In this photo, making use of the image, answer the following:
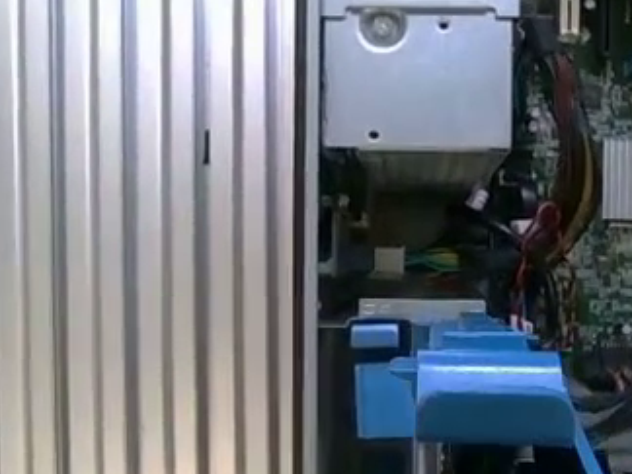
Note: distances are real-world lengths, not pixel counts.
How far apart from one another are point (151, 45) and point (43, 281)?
138 mm

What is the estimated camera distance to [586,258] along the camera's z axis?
15.42 inches

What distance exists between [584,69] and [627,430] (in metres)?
0.189

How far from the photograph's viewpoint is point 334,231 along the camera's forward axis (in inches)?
11.16

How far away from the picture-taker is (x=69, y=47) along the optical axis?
1.429 feet

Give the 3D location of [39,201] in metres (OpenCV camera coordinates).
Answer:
(-0.145, -0.018, 0.430)

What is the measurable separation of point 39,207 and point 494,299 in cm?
24.5

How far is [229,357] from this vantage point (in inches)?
16.43

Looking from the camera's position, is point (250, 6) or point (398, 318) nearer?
point (398, 318)

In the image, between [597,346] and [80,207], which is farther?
[80,207]

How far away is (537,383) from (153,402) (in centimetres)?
35.2

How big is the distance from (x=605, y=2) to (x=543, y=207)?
136 millimetres

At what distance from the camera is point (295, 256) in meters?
0.260

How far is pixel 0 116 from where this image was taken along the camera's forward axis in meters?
0.435

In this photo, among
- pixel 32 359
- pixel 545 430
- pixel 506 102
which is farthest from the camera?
pixel 32 359

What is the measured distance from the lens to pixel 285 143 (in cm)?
42.4

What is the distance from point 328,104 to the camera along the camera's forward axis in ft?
0.853

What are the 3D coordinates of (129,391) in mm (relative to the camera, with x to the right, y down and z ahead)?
(-99, 83, 421)

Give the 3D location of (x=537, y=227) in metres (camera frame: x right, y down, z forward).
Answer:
(0.098, -0.004, 0.335)

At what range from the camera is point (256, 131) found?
0.426 meters

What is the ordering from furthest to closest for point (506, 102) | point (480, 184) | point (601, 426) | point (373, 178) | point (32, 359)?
point (32, 359) → point (601, 426) → point (480, 184) → point (373, 178) → point (506, 102)

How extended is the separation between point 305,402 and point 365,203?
8.5 cm

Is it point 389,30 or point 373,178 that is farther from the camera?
point 373,178
